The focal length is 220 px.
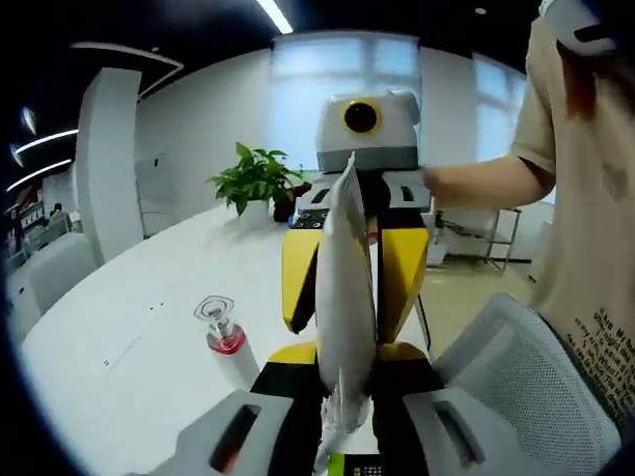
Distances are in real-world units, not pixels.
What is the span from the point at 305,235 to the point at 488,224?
264.9 cm

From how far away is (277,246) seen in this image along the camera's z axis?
762 millimetres

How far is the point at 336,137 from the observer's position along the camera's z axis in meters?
0.147

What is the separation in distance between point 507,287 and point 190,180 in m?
3.834

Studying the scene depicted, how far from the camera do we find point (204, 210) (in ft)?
8.114

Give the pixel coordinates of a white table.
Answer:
(141,335)

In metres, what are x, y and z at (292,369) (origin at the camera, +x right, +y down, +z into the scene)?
(-0.012, 0.054, 0.079)

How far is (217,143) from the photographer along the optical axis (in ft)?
7.150

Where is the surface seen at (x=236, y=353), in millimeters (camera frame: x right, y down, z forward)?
(-86, 116, 191)

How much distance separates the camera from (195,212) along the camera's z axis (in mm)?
2500

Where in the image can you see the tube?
(344, 304)

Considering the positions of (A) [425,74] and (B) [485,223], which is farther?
(B) [485,223]

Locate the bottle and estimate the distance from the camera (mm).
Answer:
[222,331], 189 mm

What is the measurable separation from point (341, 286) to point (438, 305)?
1.806m

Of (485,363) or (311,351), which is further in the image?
(485,363)

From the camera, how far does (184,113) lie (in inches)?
82.54

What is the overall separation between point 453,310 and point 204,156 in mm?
2995

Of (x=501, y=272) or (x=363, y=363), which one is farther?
(x=501, y=272)

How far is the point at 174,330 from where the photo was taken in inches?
13.79

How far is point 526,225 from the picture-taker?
183.1 centimetres
